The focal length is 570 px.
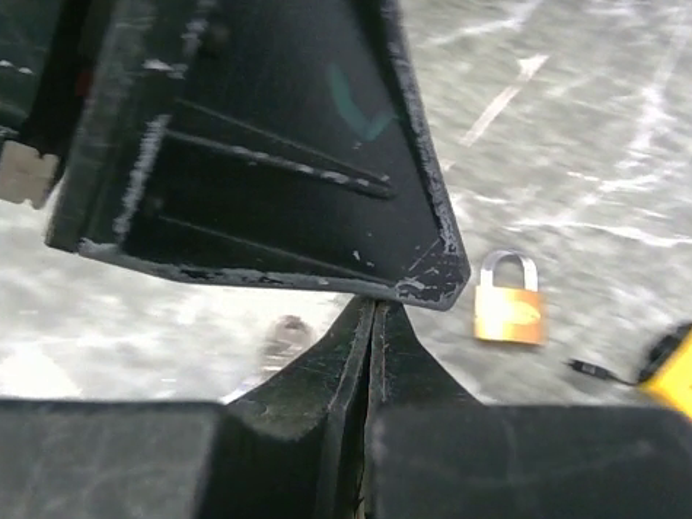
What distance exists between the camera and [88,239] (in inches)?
3.61

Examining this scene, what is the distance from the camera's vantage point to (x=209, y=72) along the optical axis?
97 mm

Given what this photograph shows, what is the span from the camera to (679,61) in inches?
15.29

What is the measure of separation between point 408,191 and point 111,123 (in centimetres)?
5.9

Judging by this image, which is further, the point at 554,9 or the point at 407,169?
the point at 554,9

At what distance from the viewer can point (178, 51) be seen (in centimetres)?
8.1

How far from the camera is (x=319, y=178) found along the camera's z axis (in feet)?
0.365

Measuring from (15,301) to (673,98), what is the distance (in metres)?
0.441

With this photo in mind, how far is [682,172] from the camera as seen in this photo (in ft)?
1.172

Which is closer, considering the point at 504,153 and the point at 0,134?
the point at 0,134

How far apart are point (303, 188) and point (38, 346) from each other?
0.926 feet

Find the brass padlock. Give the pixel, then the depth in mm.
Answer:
(507,303), 319 mm

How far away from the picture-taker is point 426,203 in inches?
4.83

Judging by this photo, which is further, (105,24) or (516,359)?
(516,359)

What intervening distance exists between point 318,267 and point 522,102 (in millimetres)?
309

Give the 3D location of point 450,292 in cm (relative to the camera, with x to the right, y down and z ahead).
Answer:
(2.5, 0.8, 13.7)

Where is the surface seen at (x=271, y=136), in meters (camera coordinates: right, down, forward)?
(-0.013, -0.022, 0.105)

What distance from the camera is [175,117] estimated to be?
0.095 meters
